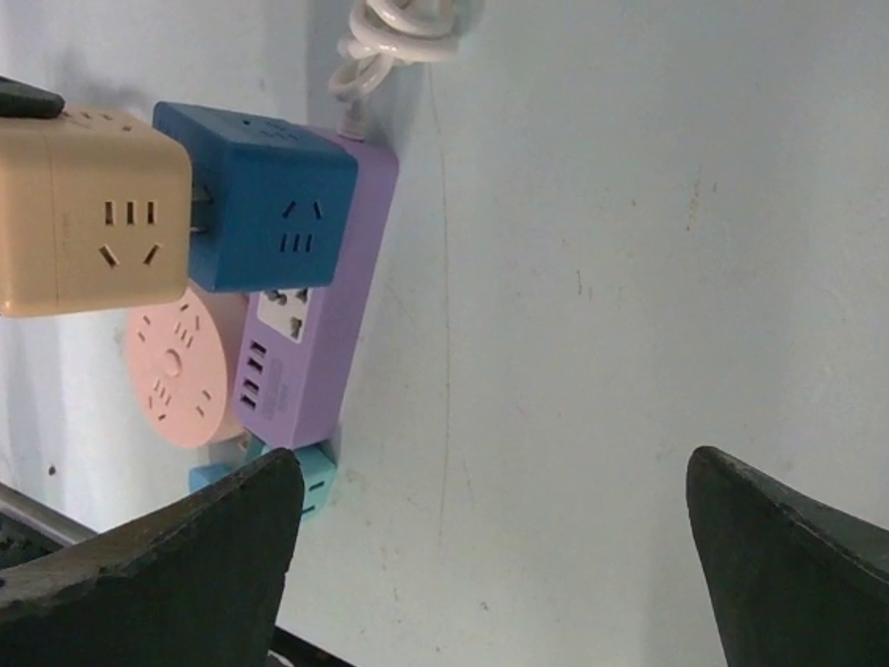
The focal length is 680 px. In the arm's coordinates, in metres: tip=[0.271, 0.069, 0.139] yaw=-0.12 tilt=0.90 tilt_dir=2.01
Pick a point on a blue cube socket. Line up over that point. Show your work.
Blue cube socket: pixel (273, 174)
Where the gripper would land: (690, 377)
Gap right in the image ≈ -0.136 m
Gap up in the image ≈ 0.078 m
Image right, in the arm's axes = (cos(yaw), sin(yaw)) = (cos(-0.12), sin(-0.12)) = (0.993, -0.120)
Image up, in the arm's axes = (-sin(yaw), cos(yaw)) = (0.120, 0.993)
Move = gap right × image right + gap up × image up = -0.136 × (0.993, -0.120) + 0.078 × (0.120, 0.993) = (-0.126, 0.094) m
Goal = tip + move = (0.271, 0.069) + (-0.126, 0.094) = (0.145, 0.163) m
Distance to move = √((-0.126)² + 0.094²) = 0.157 m
Lined up before the move (within 0.02 m)? 0.157 ≥ 0.02, so no
